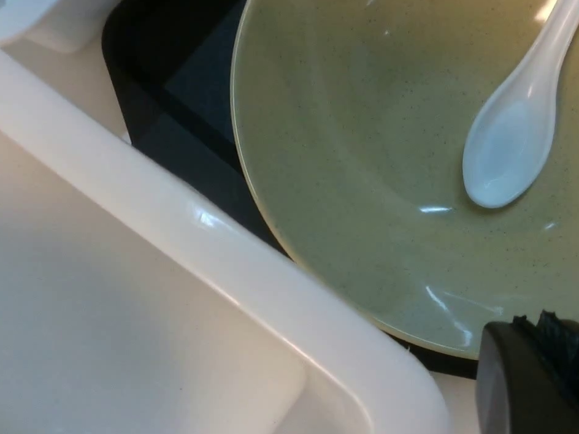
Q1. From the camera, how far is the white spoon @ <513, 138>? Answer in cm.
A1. 28.6 centimetres, roughly.

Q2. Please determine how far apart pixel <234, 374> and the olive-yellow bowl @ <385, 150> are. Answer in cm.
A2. About 14.6 centimetres, straight-line.

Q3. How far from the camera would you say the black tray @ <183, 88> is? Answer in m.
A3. It's 0.320 metres away.

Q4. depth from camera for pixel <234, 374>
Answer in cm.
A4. The depth is 29.8 centimetres.

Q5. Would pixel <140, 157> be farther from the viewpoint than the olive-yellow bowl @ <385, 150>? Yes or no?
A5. no

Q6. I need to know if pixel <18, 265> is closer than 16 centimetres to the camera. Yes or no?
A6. no

